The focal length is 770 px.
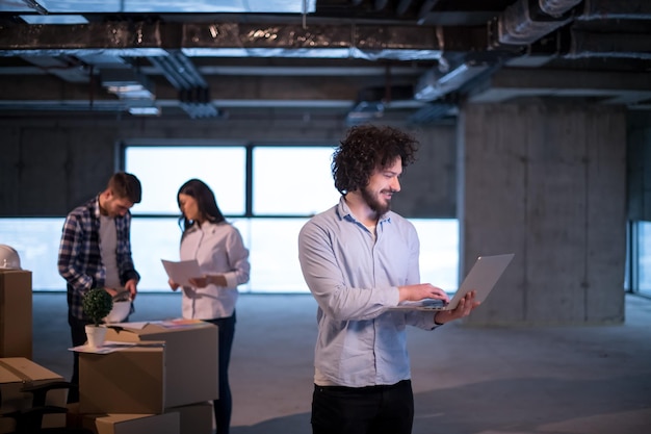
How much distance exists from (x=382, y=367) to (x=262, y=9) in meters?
2.43

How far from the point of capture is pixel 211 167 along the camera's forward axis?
12.4m

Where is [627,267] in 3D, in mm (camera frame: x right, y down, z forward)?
(4847, 817, 12328)

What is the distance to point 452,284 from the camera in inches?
508

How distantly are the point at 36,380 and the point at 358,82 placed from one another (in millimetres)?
7124

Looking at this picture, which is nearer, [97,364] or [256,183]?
[97,364]

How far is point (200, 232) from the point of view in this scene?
4.16 m

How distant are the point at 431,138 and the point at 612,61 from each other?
191 inches

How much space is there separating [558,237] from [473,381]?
10.8 feet

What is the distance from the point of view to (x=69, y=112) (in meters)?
11.2

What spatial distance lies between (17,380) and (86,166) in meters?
9.63

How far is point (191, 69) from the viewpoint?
7.73 metres

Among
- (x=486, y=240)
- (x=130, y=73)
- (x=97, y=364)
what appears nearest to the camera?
(x=97, y=364)

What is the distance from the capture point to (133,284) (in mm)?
4012

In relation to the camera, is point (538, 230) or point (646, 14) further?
point (538, 230)

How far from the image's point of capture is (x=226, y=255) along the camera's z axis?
416cm

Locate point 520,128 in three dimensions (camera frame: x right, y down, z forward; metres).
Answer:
(2.20, -1.00, 8.67)

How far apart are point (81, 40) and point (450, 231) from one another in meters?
8.45

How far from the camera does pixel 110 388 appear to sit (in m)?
3.17

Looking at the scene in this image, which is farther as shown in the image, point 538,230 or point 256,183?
point 256,183

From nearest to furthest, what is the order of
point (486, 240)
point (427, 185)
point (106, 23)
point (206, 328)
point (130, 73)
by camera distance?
point (206, 328) < point (106, 23) < point (130, 73) < point (486, 240) < point (427, 185)

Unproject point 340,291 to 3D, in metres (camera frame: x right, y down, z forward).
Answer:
(0.04, 0.21, 2.19)

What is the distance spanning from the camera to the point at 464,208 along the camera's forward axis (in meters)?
8.64
